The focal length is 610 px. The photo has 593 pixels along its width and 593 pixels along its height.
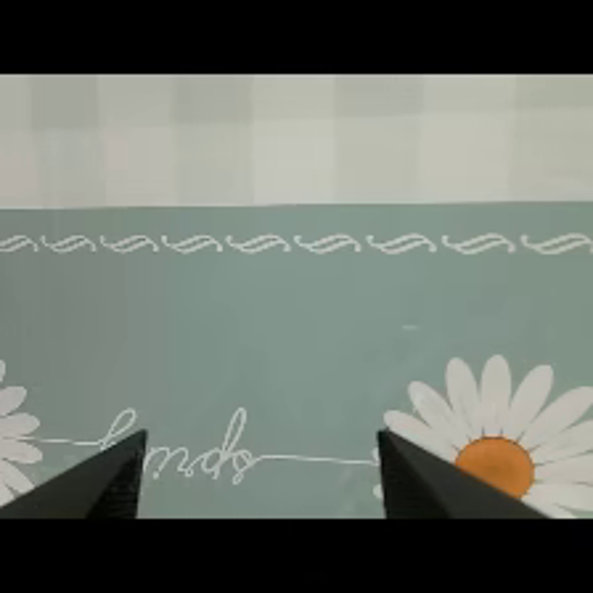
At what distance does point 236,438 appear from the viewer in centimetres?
33.3

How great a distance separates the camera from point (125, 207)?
0.318 metres

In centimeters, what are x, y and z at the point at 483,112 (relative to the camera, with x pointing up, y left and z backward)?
(9.8, -10.1, -27.3)

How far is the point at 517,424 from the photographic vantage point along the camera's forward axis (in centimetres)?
30.0

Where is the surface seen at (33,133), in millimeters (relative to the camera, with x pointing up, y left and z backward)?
(103, 118, -320)

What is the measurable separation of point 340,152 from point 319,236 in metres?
0.041

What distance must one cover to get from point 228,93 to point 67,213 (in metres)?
0.107

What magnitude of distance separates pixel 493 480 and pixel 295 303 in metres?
0.135

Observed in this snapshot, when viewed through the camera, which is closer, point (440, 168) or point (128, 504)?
point (128, 504)

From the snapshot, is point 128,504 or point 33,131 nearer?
point 128,504

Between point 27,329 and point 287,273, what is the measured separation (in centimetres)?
15.3

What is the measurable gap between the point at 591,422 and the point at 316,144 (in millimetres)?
188

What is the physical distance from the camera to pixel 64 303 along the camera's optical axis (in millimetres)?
337

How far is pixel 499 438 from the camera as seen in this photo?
11.93 inches

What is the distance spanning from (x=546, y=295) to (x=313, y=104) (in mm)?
141

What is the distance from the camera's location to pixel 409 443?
7.20 inches

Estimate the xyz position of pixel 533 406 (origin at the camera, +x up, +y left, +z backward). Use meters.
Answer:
(-0.037, -0.134, -0.296)

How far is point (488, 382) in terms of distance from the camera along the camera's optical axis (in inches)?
11.74

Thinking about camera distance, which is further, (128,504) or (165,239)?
(165,239)

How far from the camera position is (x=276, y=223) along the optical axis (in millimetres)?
303

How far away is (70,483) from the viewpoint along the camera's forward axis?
5.91 inches
